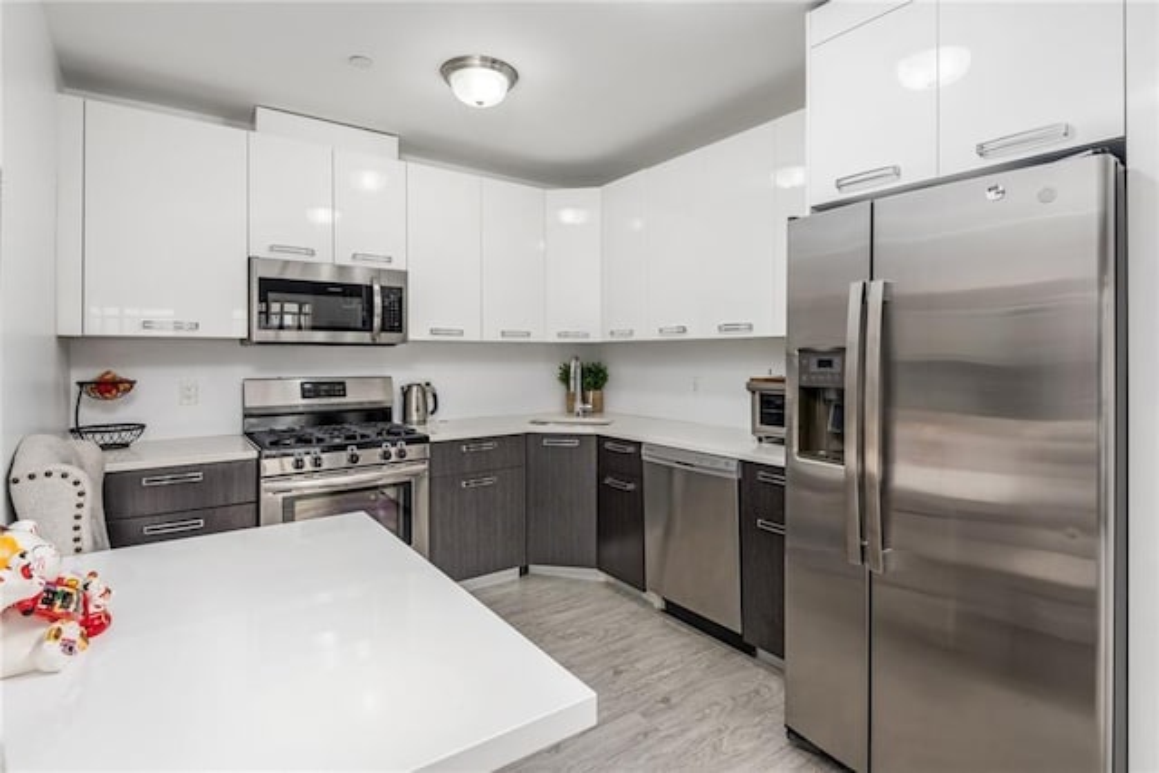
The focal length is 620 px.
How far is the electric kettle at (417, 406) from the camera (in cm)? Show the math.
Opposite edges: (419, 381), (419, 426)
Actual span ≈ 26.3 cm
Span in the image = 426 − 381 = 45 px
Distance from the camera = focal length × actual span ÷ span in the image = 620 × 26.3 ÷ 45 = 362.4 cm
